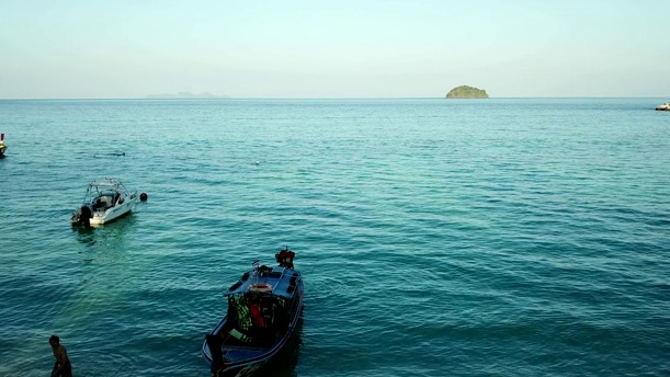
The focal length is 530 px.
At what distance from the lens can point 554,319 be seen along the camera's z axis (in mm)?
27398

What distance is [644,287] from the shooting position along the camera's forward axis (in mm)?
31153

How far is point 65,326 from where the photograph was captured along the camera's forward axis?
89.4 feet

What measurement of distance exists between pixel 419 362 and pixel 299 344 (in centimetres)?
565

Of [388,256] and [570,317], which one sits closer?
[570,317]

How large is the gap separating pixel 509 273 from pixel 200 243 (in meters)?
22.4

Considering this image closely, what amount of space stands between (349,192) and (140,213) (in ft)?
72.8

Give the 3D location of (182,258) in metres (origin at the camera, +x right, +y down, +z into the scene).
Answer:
(-10.68, 4.88, 37.47)

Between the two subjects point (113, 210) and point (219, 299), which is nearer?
point (219, 299)

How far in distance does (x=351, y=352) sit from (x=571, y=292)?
14199 mm

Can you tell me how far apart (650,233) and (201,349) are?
114ft

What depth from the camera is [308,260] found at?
37037mm

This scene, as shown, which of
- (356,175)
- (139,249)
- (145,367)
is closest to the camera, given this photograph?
(145,367)

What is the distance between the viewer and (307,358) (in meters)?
24.3

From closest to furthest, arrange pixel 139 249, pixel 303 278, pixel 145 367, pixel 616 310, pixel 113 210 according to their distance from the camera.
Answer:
pixel 145 367
pixel 616 310
pixel 303 278
pixel 139 249
pixel 113 210

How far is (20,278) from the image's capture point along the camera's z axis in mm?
33408

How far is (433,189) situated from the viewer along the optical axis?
61.0m

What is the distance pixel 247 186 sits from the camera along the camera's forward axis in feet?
210

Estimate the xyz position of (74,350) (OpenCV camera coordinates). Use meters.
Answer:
(-12.04, 7.46, 24.72)

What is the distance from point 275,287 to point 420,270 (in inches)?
518

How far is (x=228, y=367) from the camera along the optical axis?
21041 millimetres

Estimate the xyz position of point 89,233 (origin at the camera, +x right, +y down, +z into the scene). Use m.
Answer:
(-20.47, 3.79, 44.59)
